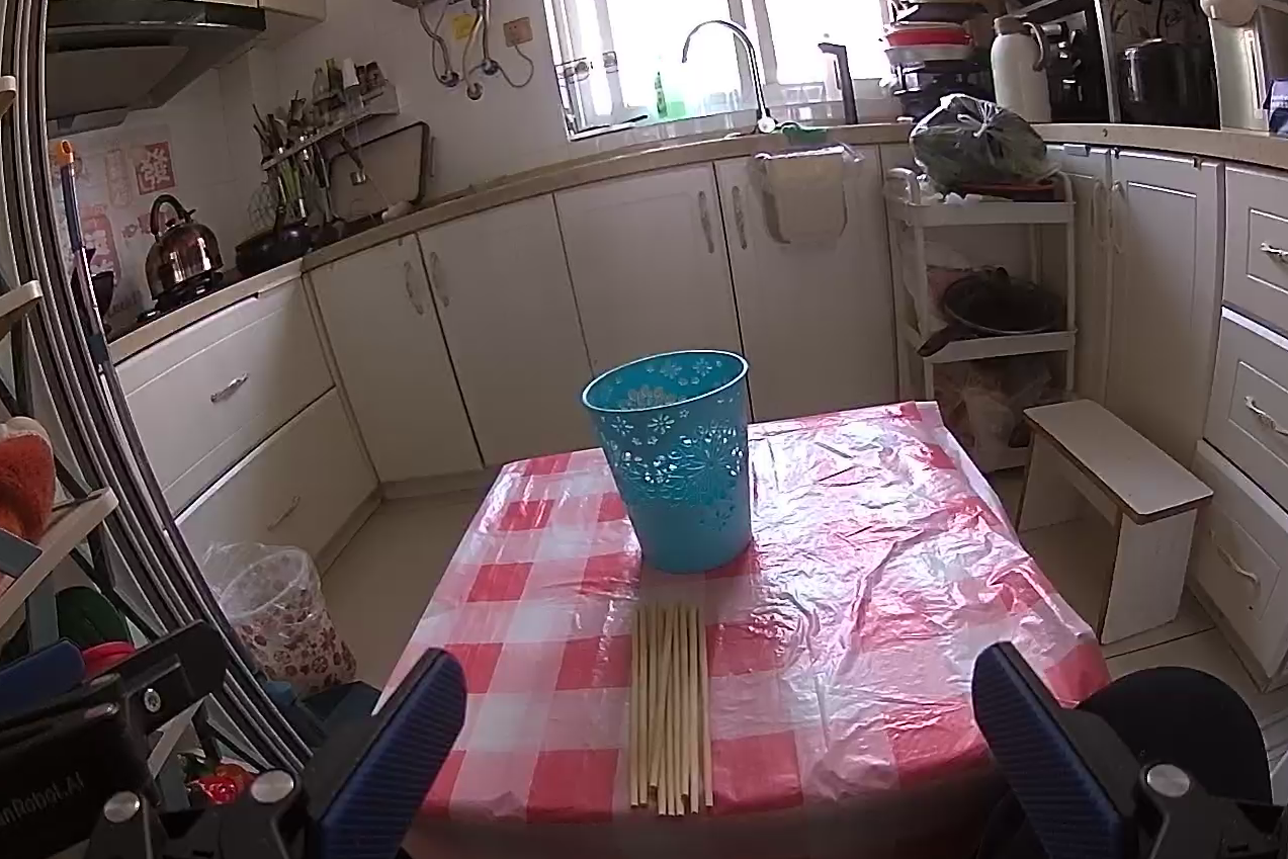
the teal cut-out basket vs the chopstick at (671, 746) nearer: chopstick
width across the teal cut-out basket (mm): 109
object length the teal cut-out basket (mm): 193
